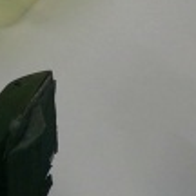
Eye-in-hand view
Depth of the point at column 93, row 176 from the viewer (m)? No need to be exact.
0.18 meters
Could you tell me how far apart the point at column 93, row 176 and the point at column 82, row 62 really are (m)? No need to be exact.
0.06 meters
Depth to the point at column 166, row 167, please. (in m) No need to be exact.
0.17 meters
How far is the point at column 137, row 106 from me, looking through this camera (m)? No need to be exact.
0.18 meters
